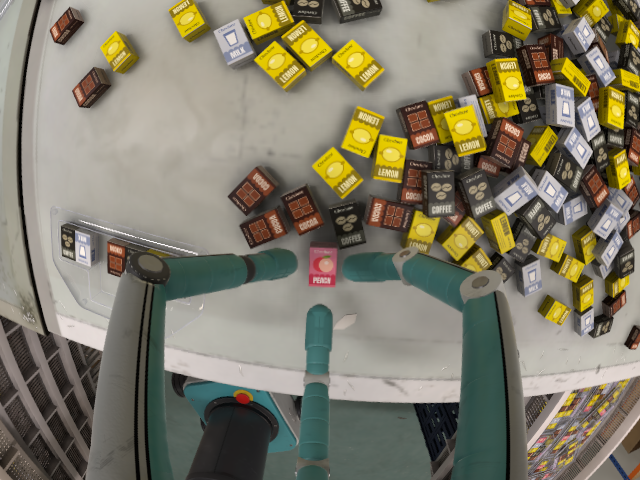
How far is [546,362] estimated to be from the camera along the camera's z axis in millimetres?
227

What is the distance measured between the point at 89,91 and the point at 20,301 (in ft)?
0.772

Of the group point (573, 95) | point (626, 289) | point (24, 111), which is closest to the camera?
point (573, 95)

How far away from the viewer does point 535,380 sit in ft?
0.760

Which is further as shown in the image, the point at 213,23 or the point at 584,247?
the point at 584,247

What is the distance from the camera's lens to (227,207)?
192mm

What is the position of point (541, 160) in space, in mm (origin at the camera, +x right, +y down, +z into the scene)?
(139, -50, 162)

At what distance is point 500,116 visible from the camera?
160 mm

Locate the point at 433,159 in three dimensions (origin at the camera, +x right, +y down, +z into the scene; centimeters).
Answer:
(6.5, -4.6, 17.1)

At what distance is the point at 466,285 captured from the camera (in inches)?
3.61

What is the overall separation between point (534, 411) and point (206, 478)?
2.097 feet

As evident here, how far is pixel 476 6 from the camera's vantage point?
0.150 metres

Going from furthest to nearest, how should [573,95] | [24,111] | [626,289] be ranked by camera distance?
[626,289] → [24,111] → [573,95]

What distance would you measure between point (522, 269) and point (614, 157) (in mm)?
108

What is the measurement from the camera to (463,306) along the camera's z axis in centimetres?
9.3

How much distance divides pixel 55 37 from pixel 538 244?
383 mm

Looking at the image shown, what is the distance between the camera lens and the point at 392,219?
0.180 meters

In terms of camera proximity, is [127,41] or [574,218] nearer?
[127,41]

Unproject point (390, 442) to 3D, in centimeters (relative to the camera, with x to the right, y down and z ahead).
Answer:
(32.9, 94.6, 125.5)

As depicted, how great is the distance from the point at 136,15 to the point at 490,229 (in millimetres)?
277

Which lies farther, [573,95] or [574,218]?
[574,218]

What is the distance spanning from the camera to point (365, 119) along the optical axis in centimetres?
16.4

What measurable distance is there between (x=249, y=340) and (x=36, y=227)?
0.212 m
